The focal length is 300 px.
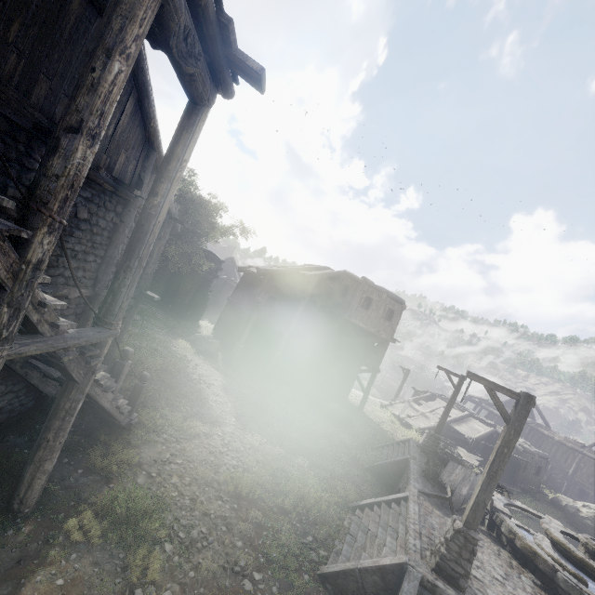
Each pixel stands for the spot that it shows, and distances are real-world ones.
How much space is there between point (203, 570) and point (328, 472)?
712 cm

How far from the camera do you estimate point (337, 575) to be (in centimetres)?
724

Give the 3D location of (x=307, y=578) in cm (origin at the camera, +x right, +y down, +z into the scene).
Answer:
(23, 671, 710)

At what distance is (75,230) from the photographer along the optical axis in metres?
6.95

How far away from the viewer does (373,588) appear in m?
6.94

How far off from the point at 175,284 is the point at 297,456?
24.1 m

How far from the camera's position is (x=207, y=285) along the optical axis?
30953mm

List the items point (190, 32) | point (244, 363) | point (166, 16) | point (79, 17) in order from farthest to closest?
point (244, 363), point (79, 17), point (190, 32), point (166, 16)

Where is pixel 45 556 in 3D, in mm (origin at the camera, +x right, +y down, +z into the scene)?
(-4371, 4484, 5152)

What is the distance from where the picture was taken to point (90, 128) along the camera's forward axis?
3502 millimetres

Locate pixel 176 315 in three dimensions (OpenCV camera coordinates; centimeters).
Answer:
(-1097, 164, 2691)

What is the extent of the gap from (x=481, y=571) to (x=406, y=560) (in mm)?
2953

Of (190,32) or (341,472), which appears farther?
(341,472)

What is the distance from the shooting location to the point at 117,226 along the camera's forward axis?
8.20 m

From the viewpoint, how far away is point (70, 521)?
19.0 feet

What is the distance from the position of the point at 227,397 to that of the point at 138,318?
354 inches

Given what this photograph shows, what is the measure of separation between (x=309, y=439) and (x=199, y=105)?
14.8 m

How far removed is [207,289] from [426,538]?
27109 mm

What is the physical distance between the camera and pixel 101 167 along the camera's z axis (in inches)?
249

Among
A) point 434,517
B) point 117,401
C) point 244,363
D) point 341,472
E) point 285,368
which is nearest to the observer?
point 117,401

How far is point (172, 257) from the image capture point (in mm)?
22359

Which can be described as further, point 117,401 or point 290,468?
point 290,468

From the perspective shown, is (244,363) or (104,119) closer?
(104,119)
